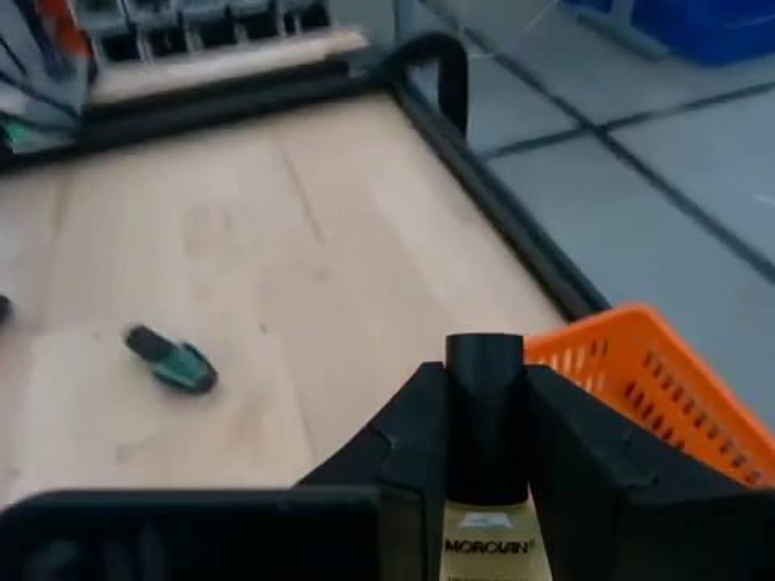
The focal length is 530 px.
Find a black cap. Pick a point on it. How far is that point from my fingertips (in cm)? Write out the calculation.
Where the fingertips would meet: at (478, 383), depth ≈ 10.9 cm
Black cap: at (485, 355), depth ≈ 9.5 cm
Ahead = object depth − fingertip depth = 9.5 − 10.9 = -1.4 cm
Right of the fingertips ≈ 0.0 cm
Down from the fingertips ≈ -0.7 cm
Distance = √(ahead² + right² + down²) = √((-1.4)² + 0.0² + (-0.7)²) = 1.6 cm
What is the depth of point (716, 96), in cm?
236.1
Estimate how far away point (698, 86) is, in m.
2.430
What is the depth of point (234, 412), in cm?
27.6
